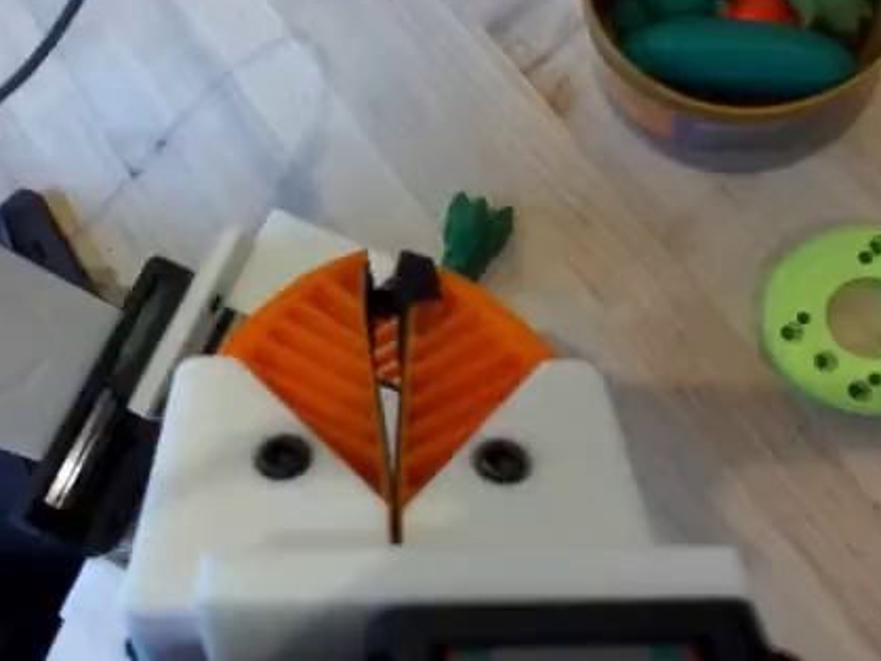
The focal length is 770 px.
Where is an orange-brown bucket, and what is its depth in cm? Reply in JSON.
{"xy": [705, 114], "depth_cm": 32.6}
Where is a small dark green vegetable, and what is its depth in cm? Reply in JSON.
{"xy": [478, 226], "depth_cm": 41.9}
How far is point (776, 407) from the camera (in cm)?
38.2
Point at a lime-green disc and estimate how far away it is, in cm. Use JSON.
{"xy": [867, 316], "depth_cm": 37.5}
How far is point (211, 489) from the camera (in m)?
0.131
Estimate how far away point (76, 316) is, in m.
0.253
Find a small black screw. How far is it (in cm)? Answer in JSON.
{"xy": [402, 283], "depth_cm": 17.9}
